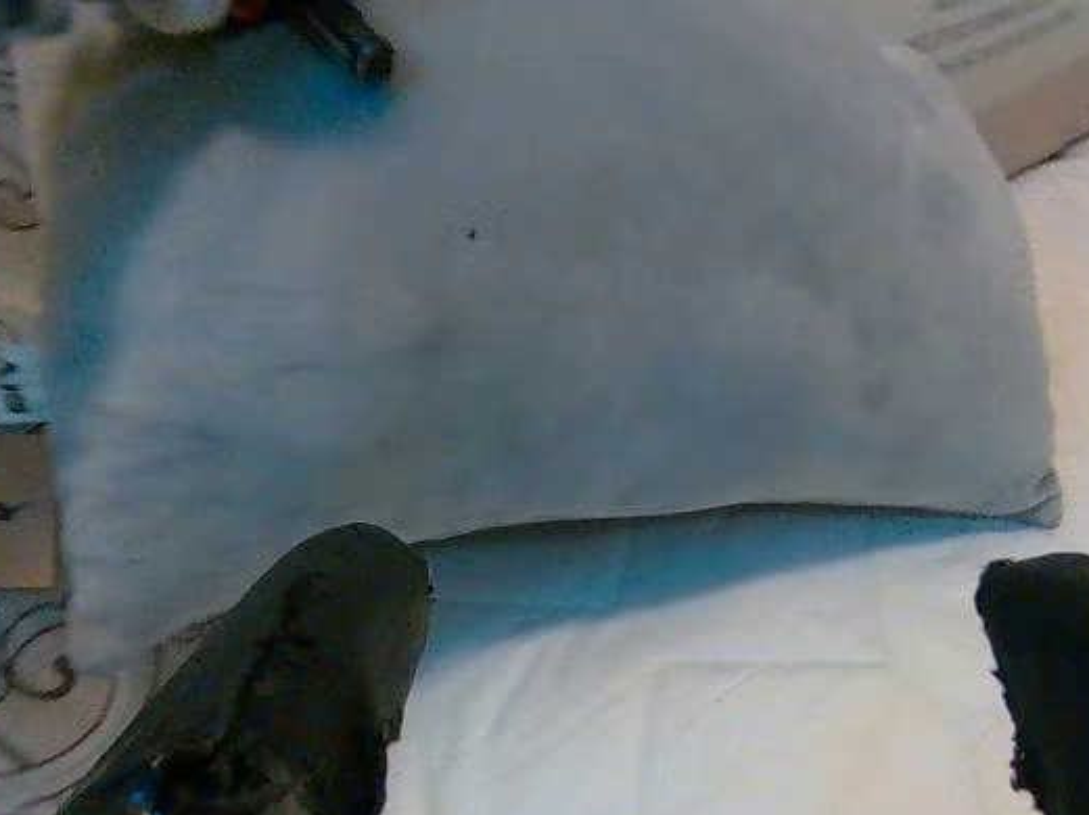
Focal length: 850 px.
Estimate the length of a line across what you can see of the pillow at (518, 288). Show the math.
Actual span ~ 33.4 cm
Endpoints: (46, 360), (1014, 213)
Span in pixels = sqrt((1014 - 46)**2 + (360 - 213)**2) = 979 px
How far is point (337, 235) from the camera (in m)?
0.23
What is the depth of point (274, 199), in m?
0.22
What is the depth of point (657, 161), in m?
0.26
